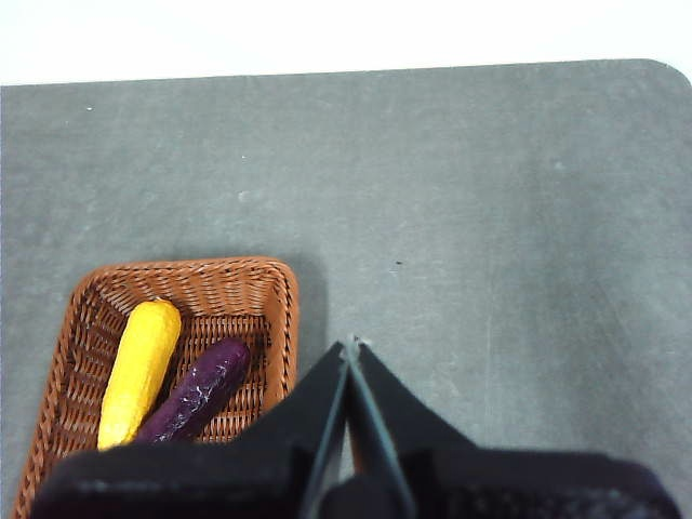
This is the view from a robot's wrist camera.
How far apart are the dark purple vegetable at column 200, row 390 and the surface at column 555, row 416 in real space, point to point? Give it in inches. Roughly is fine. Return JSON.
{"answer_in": 12}
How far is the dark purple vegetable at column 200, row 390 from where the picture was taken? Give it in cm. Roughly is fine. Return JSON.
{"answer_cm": 38}
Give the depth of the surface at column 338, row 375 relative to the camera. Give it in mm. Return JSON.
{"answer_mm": 105}
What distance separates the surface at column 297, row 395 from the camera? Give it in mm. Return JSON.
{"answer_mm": 95}
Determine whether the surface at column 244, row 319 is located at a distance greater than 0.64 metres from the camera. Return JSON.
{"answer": false}
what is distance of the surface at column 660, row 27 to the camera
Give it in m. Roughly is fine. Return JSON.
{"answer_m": 0.57}
